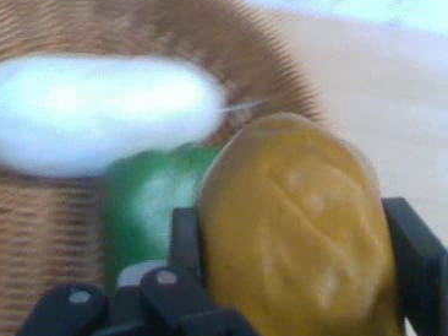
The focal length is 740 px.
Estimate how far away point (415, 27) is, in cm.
43.8
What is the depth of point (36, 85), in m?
0.354
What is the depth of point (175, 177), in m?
0.332
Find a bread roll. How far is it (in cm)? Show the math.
Pixel: (295, 231)
Endpoints: (205, 254), (387, 226)
Size in the image = √((387 - 205)² + (254 - 226)²) = 184 px
True size ≈ 4.0 cm
Depth = focal length · true size / size in the image = 740 · 4.0 / 184 = 16.1 cm
